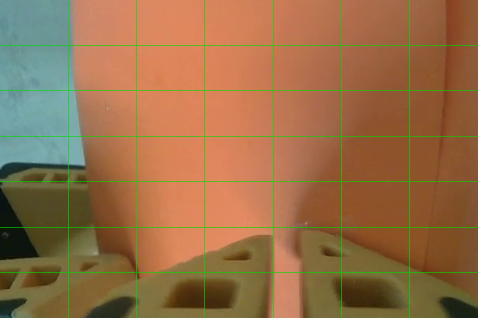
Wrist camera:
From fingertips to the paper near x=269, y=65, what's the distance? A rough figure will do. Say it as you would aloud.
Four centimetres
